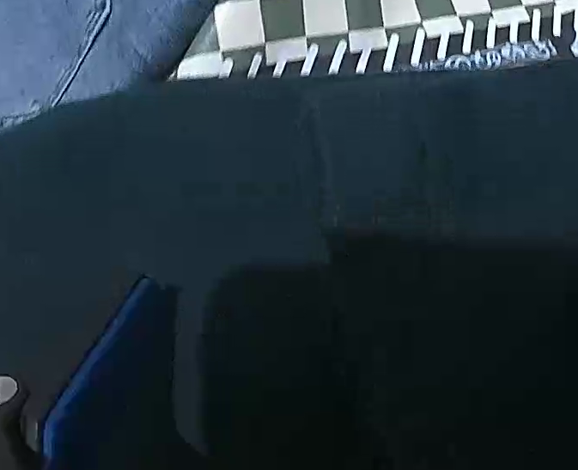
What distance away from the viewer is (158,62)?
165 mm

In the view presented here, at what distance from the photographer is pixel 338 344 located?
0.12 metres

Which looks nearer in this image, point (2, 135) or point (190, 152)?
point (190, 152)

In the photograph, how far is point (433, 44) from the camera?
17.0 cm

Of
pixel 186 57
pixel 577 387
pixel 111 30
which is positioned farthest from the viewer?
pixel 111 30

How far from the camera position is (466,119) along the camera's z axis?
124 millimetres

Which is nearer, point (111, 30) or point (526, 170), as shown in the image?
point (526, 170)

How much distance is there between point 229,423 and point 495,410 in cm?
6.4

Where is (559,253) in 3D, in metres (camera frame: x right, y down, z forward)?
(0.064, 0.006, 0.115)

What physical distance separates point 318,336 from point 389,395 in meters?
0.02

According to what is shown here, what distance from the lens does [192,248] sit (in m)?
0.13

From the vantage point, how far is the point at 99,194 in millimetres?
140

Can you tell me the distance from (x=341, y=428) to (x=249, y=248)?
4.9 cm

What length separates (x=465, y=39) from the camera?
0.560ft

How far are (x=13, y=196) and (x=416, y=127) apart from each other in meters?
0.12

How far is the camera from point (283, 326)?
0.13 meters

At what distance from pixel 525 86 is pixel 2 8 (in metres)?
0.25

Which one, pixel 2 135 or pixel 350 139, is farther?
pixel 2 135

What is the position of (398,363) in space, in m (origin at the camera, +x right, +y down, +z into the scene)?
(0.025, 0.031, 0.120)

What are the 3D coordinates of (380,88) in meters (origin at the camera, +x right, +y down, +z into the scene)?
(0.023, -0.037, 0.130)

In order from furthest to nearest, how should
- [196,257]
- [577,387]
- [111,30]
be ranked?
[111,30] > [196,257] > [577,387]

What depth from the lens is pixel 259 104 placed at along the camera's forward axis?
135 millimetres

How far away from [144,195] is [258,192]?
31 millimetres
